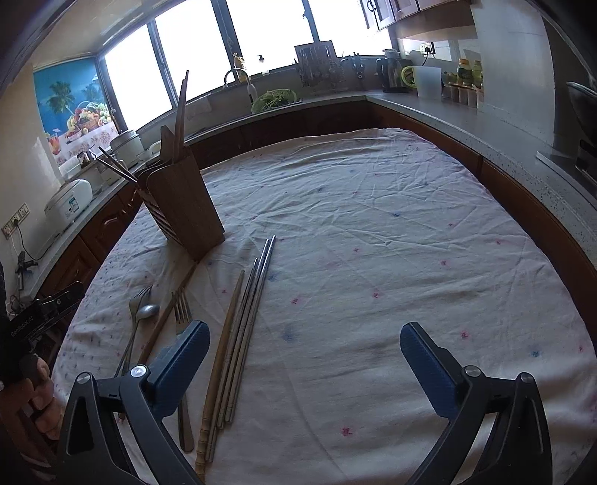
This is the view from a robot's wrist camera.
Q1. Find the distance between the wrinkled white tablecloth at 373,243 and the spot at 473,340. I need it in inches. Answer in JSON.
A1. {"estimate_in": 5.8}

Q2. what depth is the wrinkled white tablecloth at 373,243 at
I need it in inches. Answer in JSON.
A2. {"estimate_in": 9.7}

Q3. Which of the two, the spot at 473,340 or the spot at 304,232, is further from the camera? Answer in JSON.
A3. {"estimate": "spot at 304,232"}

Q4. Tell me the distance between the camera and the spot at 231,417. I need it in inches. Answer in JSON.
A4. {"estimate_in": 5.6}

Q5. is the spot at 324,296 further away than 4in from cam
Answer in JSON.
A5. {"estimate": true}

Q6. Please report the distance between the lens and the spot at 375,213. I need it in inches. Answer in JSON.
A6. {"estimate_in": 11.2}

Q7. Find the distance between the spot at 382,180 and the camera. I need it in inches. Answer in JSON.
A7. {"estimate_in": 13.4}

Q8. I'd like the distance from the camera to the spot at 193,410. I need it in inches. Answer in JSON.
A8. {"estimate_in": 5.8}

